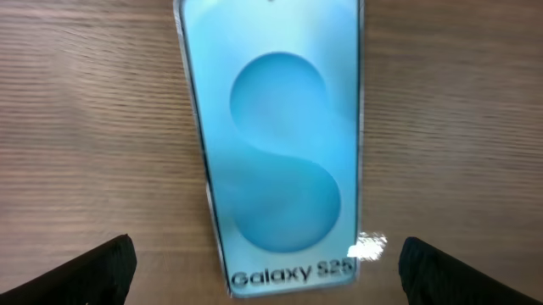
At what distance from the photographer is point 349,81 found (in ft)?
0.378

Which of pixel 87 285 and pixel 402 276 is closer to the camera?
pixel 87 285

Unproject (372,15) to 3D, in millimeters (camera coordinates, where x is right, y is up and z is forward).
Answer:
(42, 58, 115)

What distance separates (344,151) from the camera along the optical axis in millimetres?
125

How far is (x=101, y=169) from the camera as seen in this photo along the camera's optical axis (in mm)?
123

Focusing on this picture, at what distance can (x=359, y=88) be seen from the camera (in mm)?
119

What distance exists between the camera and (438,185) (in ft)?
0.471

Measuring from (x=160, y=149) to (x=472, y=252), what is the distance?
7.17 inches

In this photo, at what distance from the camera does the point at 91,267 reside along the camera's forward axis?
7.2 cm

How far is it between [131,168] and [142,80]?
0.132 ft

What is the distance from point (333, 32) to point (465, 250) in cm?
14.7

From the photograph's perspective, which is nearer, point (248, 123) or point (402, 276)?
point (402, 276)

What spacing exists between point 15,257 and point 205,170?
0.345 ft

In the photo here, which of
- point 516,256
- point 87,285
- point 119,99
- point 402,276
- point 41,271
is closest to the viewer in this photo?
point 87,285

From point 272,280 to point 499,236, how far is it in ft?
0.441

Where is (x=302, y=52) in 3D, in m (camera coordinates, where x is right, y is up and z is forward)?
(0.012, 0.040, 0.109)

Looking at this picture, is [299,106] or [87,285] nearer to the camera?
[87,285]

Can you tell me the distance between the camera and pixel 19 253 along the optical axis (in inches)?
5.19

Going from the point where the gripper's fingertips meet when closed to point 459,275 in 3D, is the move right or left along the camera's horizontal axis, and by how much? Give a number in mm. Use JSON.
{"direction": "right", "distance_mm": 47}

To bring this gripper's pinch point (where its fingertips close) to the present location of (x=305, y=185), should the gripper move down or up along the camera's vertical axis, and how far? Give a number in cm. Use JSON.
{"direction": "up", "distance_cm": 1.9}

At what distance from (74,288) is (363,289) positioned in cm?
14.6

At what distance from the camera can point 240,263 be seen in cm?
13.8

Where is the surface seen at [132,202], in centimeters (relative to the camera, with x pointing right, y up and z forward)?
(-6.6, -2.3, 12.9)

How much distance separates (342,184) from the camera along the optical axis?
13.0cm

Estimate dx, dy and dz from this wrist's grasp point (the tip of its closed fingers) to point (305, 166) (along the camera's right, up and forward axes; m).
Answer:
(0.016, 0.028, 0.030)

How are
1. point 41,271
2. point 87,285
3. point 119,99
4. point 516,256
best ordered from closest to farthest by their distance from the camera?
point 87,285, point 119,99, point 41,271, point 516,256

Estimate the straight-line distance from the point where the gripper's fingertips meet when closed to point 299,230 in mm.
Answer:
42
